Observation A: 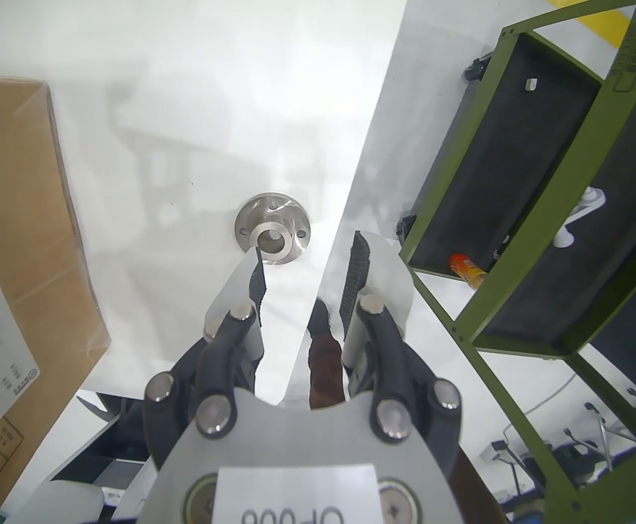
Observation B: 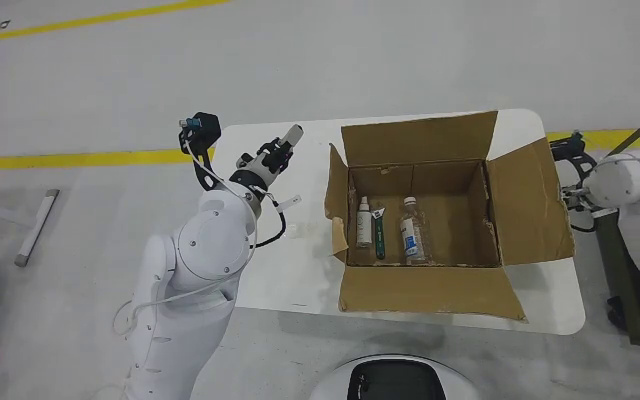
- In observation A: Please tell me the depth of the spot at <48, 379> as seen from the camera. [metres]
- 0.164 m
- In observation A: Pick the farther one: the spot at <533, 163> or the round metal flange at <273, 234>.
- The spot at <533, 163>
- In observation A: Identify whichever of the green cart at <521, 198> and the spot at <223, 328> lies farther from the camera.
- The green cart at <521, 198>
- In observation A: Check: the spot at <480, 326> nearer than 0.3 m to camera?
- No
